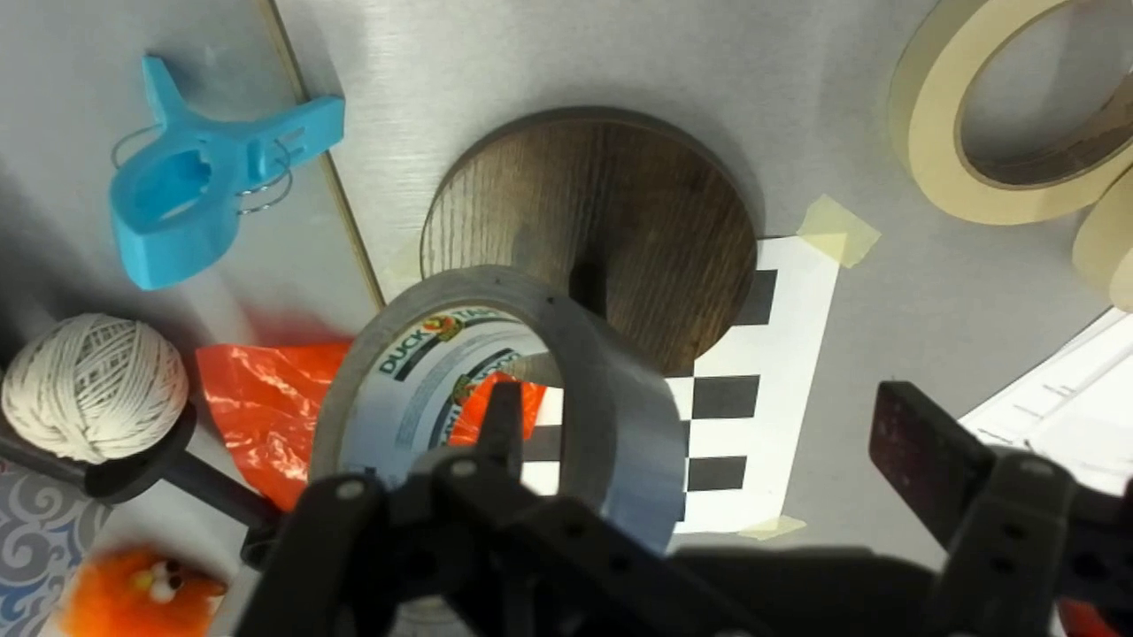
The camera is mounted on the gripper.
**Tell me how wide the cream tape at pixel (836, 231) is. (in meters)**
The cream tape at pixel (836, 231): about 0.024 meters.

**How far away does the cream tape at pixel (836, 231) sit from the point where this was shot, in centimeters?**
Maybe 32.8 centimeters.

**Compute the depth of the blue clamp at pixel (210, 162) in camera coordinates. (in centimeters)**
It's about 23.1 centimeters away.

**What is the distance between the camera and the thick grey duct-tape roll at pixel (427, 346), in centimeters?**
That's 20.7 centimeters.

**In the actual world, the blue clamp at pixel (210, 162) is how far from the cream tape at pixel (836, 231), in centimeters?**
28.0 centimeters or so.

